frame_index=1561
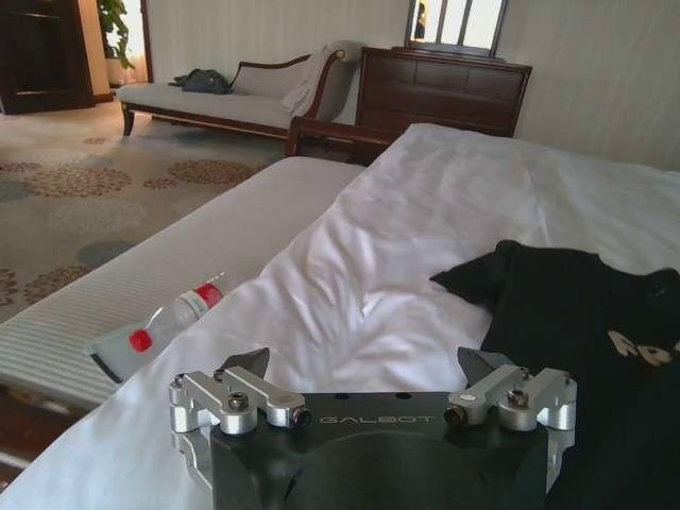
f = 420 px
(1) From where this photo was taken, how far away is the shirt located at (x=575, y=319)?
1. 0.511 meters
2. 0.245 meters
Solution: 1.
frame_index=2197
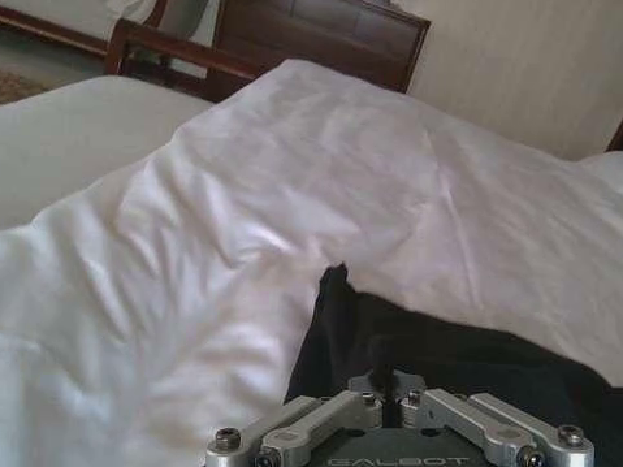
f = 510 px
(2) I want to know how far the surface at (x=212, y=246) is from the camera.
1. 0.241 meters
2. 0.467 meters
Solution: 2.
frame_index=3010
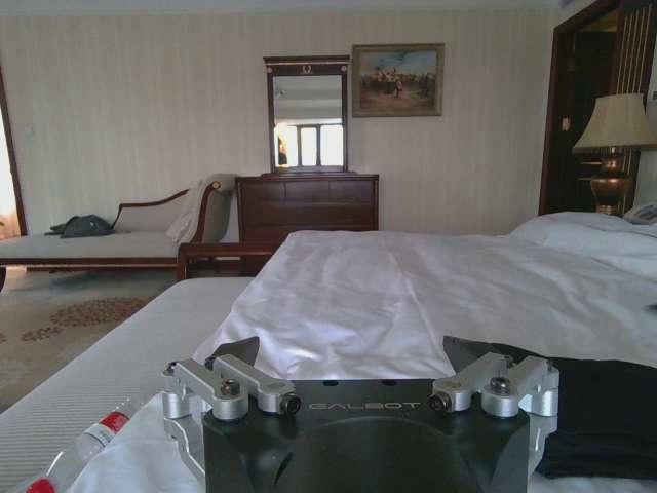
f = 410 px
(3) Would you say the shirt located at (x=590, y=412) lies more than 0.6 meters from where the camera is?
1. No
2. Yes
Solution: 1.
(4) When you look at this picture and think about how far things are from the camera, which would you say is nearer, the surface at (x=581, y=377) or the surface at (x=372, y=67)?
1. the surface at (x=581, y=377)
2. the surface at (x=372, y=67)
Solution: 1.
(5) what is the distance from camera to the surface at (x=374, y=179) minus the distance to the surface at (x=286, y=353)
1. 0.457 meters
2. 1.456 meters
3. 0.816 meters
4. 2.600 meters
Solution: 4.
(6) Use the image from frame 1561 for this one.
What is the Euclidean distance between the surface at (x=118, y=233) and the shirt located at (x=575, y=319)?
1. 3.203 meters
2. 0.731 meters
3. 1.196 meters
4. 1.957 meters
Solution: 4.
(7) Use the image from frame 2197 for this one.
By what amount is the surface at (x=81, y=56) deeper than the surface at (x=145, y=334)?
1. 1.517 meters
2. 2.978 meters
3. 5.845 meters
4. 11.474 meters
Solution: 2.
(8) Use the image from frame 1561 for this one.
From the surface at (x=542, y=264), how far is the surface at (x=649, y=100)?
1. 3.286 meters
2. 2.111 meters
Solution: 1.
